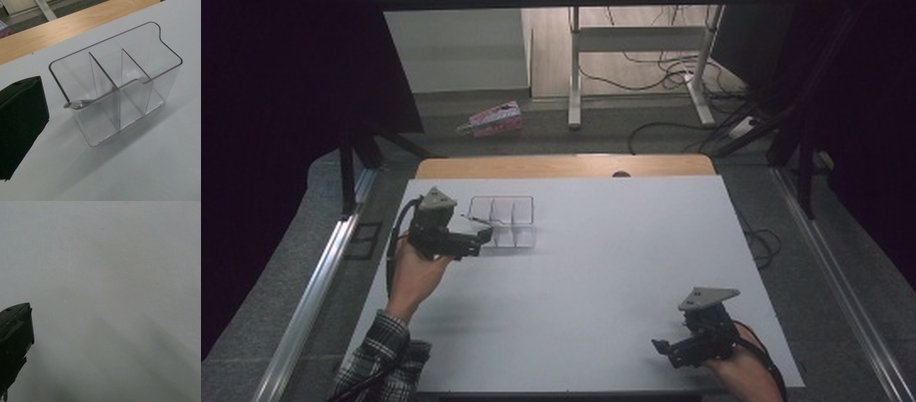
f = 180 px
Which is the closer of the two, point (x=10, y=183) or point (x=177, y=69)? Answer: point (x=177, y=69)
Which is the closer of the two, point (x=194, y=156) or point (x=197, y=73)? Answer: point (x=194, y=156)
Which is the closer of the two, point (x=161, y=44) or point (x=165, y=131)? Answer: point (x=161, y=44)
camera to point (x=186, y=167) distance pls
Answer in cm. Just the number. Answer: 21.0
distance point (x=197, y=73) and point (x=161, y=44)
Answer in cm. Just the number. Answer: 12.2
